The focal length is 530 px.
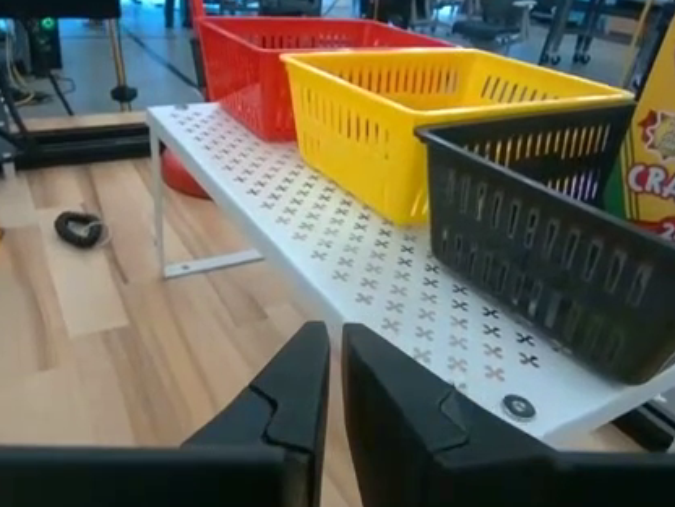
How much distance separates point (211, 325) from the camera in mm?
379

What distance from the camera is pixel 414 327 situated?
0.183m

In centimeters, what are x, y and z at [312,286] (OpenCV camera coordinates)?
(-1.0, 1.3, 19.8)

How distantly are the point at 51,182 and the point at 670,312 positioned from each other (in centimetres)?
56.5

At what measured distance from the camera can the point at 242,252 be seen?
1.538 ft

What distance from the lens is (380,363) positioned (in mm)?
85

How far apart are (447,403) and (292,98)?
239mm

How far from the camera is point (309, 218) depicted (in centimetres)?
24.3

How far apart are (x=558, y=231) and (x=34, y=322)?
342 millimetres

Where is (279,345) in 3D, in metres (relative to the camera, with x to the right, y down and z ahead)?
(-0.042, 0.065, 0.372)

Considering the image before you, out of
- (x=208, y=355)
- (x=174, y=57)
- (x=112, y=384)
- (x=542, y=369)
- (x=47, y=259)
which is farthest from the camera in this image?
(x=174, y=57)

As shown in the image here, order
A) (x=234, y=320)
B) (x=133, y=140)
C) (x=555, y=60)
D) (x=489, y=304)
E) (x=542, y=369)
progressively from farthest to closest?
(x=555, y=60), (x=133, y=140), (x=234, y=320), (x=489, y=304), (x=542, y=369)

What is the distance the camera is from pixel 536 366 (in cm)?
17.3

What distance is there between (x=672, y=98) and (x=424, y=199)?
106 millimetres

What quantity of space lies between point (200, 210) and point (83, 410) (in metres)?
0.270

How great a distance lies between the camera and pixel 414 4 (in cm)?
397.2

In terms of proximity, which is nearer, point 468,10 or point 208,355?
point 208,355

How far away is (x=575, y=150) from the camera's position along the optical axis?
10.20 inches

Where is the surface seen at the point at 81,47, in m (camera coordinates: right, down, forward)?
(-1.834, -1.473, 3.601)

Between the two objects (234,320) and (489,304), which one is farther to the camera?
(234,320)

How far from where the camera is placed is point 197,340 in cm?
36.3

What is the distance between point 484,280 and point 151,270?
12.20 inches

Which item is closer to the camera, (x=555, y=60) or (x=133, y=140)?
(x=133, y=140)
